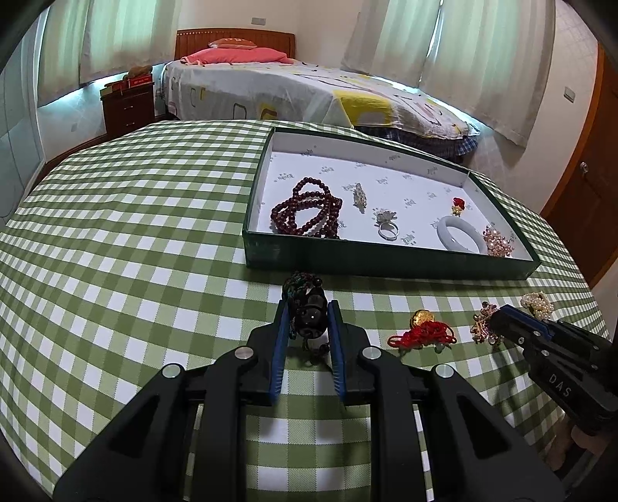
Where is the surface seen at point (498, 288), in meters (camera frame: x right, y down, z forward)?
(0.202, 0.042, 0.191)

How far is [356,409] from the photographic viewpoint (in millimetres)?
108

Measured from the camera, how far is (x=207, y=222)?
0.190 metres

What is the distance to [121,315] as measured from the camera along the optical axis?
0.116 m

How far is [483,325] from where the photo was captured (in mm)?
155

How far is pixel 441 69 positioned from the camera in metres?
1.131

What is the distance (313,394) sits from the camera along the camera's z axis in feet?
0.366

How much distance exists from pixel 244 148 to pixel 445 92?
5.552ft

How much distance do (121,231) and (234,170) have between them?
0.145 metres

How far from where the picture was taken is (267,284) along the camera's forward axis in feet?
0.517

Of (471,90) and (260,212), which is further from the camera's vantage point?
(471,90)

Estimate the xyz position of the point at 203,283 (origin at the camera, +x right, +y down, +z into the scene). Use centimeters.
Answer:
(-7.1, 2.3, 14.9)

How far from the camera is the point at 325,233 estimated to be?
7.61 inches

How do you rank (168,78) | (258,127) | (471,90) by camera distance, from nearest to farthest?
(258,127) → (471,90) → (168,78)

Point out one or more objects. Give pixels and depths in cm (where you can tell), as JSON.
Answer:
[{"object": "black pendant", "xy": [309, 317], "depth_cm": 11.2}, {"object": "checked table", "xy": [135, 239], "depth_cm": 16.2}, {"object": "ring", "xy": [387, 231]}, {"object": "green tray", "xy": [386, 265], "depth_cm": 16.5}]

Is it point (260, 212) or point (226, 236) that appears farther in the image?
point (260, 212)

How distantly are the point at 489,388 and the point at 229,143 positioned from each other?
0.410 m

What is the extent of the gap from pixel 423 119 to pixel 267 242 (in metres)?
0.894
